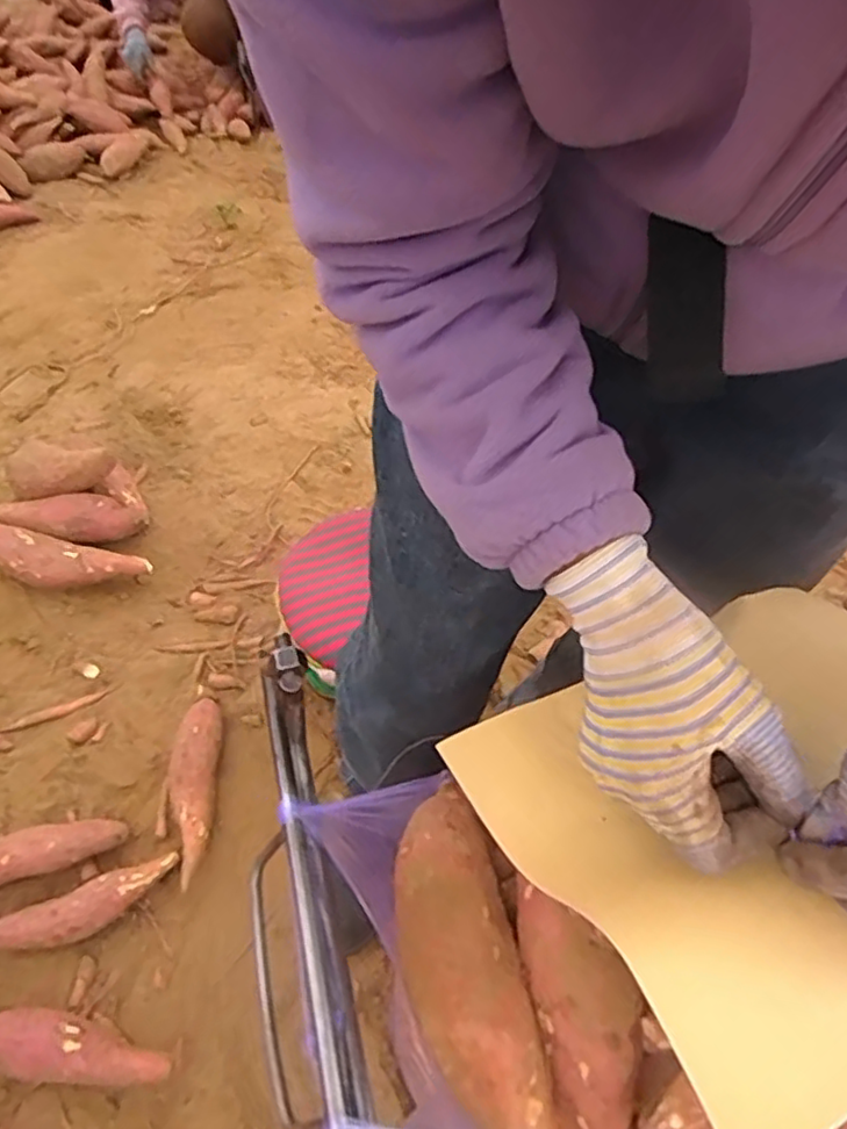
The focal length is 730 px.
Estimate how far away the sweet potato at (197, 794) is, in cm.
97.4
